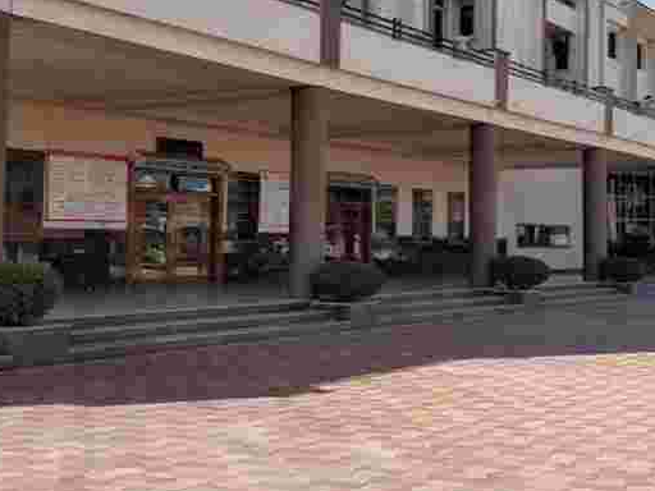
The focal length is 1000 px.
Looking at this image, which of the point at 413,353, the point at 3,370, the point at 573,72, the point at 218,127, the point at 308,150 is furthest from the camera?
the point at 573,72

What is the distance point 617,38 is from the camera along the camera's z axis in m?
41.3

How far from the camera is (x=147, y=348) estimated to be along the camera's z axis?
1332cm

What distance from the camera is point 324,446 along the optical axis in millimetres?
7867

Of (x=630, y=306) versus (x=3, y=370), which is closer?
(x=3, y=370)

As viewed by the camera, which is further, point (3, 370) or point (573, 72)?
point (573, 72)

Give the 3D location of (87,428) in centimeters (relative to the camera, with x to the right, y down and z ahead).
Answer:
(-197, 150, 828)

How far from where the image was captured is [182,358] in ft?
42.3

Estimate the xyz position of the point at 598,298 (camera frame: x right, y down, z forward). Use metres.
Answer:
(7.00, 1.36, 26.08)

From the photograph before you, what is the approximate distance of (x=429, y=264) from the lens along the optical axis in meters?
30.6

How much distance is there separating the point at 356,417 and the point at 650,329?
11.0 meters

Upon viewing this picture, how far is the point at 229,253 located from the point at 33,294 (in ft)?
37.6

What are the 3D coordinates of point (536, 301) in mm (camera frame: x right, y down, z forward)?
(4874, 1287, 23470)

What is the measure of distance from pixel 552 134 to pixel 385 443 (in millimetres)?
19222

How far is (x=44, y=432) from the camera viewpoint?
26.4 ft

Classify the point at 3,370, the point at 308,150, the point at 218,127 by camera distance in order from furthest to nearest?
1. the point at 218,127
2. the point at 308,150
3. the point at 3,370

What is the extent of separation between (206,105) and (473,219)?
6.98 m

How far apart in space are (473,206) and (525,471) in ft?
53.0

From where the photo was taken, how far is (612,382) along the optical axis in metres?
11.7

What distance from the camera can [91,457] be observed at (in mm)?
7249

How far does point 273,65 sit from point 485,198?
802 cm

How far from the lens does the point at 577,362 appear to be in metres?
13.6

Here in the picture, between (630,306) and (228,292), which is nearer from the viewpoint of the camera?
(228,292)
